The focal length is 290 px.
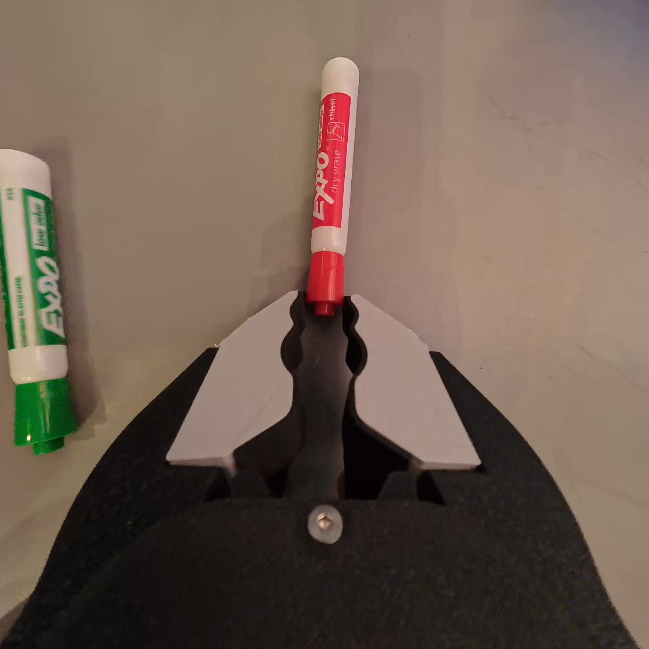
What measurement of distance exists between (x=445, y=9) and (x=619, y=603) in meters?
0.34

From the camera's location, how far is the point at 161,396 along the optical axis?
0.249 feet

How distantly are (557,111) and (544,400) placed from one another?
0.17m

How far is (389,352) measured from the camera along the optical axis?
93 mm

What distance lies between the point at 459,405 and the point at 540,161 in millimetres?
173

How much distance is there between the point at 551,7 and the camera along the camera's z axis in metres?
0.18

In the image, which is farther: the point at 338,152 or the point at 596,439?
the point at 596,439

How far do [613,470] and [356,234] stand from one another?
0.19m

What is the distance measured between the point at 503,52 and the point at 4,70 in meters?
0.26

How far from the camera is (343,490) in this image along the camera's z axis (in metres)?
0.14

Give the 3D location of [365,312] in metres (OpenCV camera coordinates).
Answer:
(0.016, -0.005, 0.112)

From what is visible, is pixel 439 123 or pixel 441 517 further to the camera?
pixel 439 123

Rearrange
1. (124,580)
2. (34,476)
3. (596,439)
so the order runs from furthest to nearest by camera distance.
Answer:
(596,439) > (34,476) > (124,580)

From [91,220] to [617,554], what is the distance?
0.32 m

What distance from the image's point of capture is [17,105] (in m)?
0.13

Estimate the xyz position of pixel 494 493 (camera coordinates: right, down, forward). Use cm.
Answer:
(3.3, 3.3, 5.8)

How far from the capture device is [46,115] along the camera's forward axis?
135 mm

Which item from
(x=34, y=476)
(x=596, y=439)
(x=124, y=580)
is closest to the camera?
(x=124, y=580)

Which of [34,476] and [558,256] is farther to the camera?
[558,256]

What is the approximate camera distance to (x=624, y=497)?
0.16 metres

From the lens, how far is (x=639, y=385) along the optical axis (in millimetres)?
167

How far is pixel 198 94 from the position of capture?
14.5cm

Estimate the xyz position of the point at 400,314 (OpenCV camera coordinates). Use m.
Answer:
(0.039, -0.006, 0.152)
